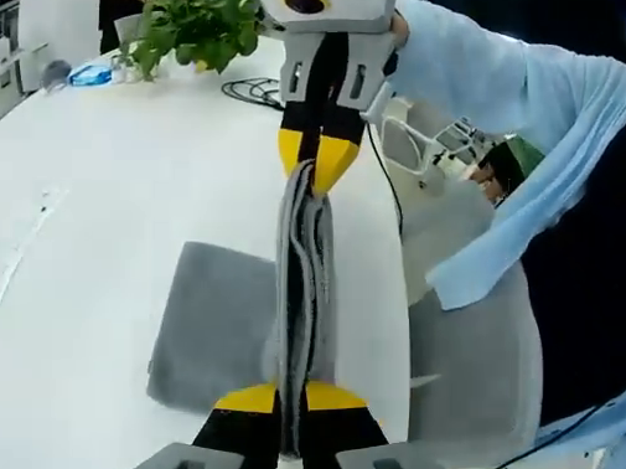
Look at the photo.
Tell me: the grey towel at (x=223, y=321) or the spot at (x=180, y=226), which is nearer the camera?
The grey towel at (x=223, y=321)
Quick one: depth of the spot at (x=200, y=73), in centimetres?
56.1 cm
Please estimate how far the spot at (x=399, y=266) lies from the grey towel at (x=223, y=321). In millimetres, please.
289 mm
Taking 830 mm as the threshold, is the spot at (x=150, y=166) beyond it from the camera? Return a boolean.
False
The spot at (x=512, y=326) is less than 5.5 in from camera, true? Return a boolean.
False
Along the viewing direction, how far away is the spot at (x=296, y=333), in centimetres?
11.3 cm
